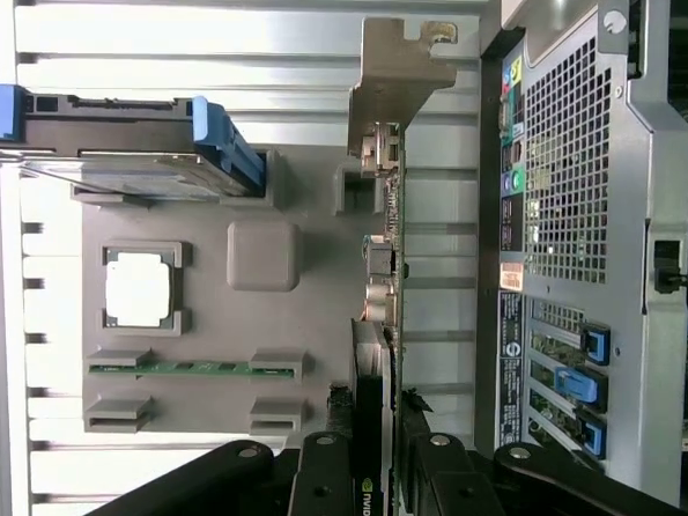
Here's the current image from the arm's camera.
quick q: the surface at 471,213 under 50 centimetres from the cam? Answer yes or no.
Yes.
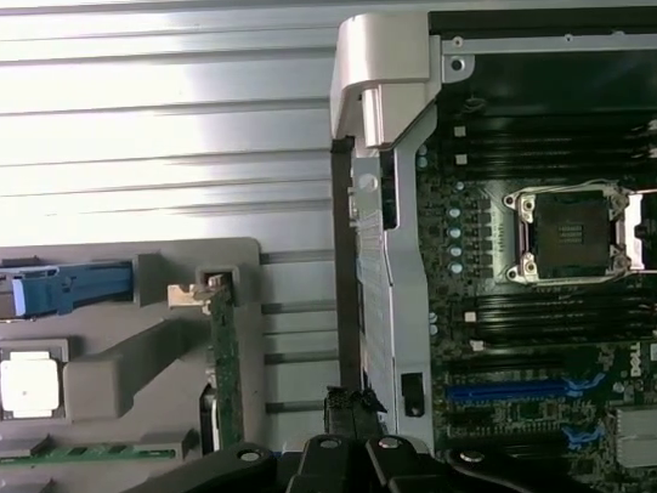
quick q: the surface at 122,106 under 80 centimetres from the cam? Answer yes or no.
Yes.
